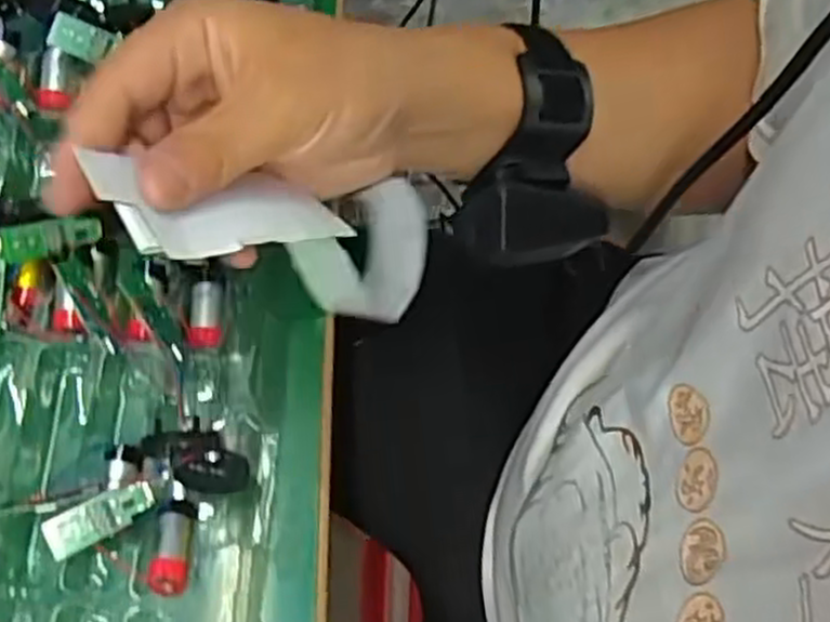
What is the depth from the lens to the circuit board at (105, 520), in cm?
34.3
